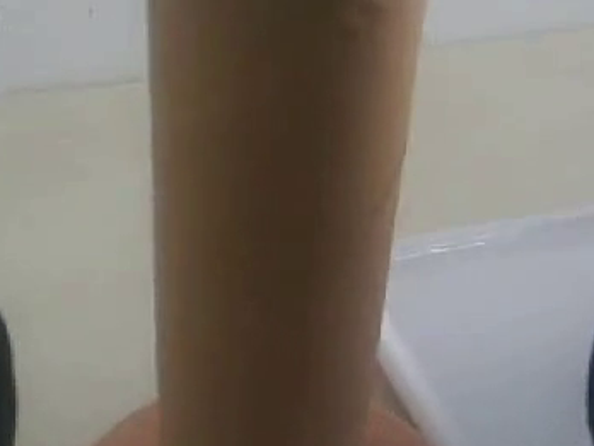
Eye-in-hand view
So which is further, the surface at <96, 429> or the surface at <400, 318>?
[A] the surface at <400, 318>
[B] the surface at <96, 429>
[A] the surface at <400, 318>
Need the closer of the surface at <485, 45> and the surface at <502, 301> to the camera.
[A] the surface at <502, 301>
[B] the surface at <485, 45>
[A] the surface at <502, 301>
Which has the larger distance to the camera, the surface at <40, 433> or the surface at <19, 81>?
[A] the surface at <40, 433>
[B] the surface at <19, 81>
[B] the surface at <19, 81>
